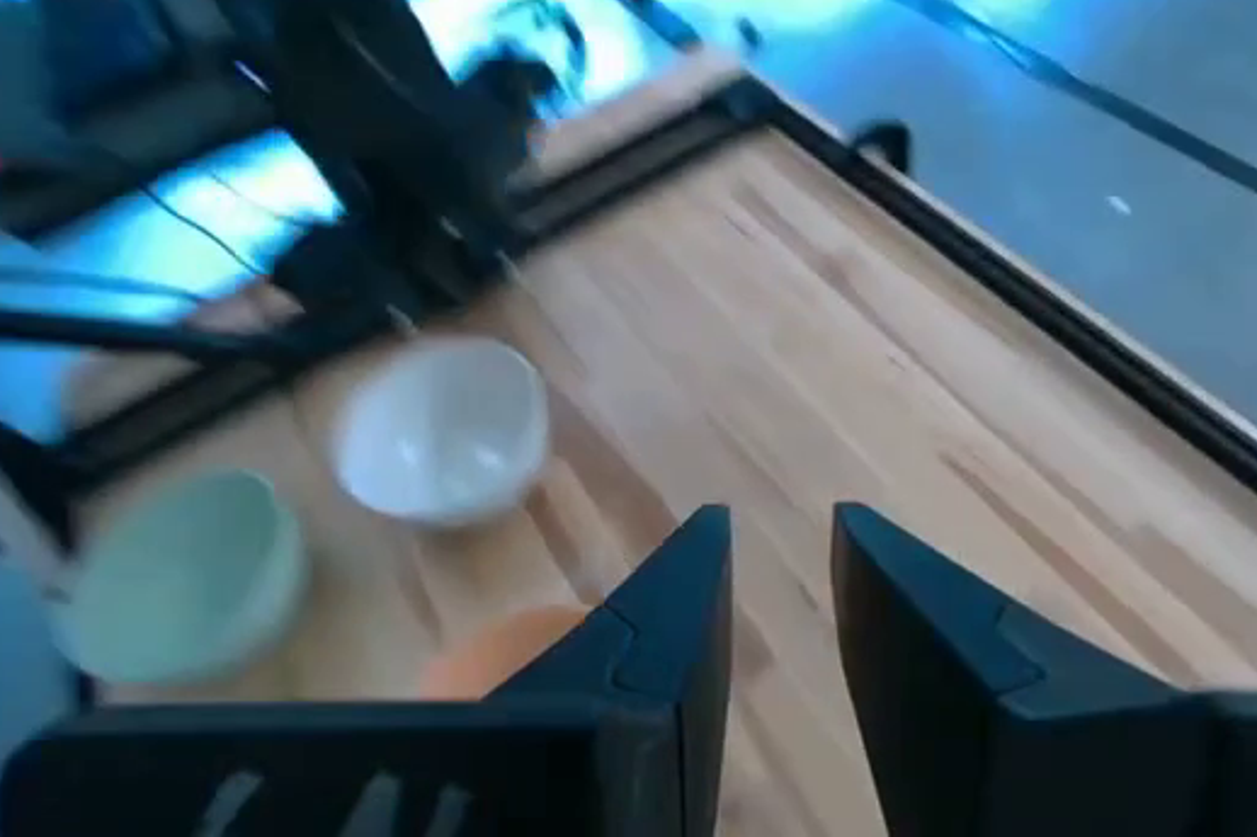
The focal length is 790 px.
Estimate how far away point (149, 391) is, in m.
0.71
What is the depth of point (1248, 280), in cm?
166.2
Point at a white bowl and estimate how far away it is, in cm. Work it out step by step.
Position in the image: (445, 423)
Edge pixels: (336, 431), (547, 431)
Size in the image = 547 - 336 = 211 px
Actual size ≈ 15.6 cm
Distance from the camera = focal length * actual size / size in the image = 790 * 15.6 / 211 = 58.4 cm
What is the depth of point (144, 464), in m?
0.68
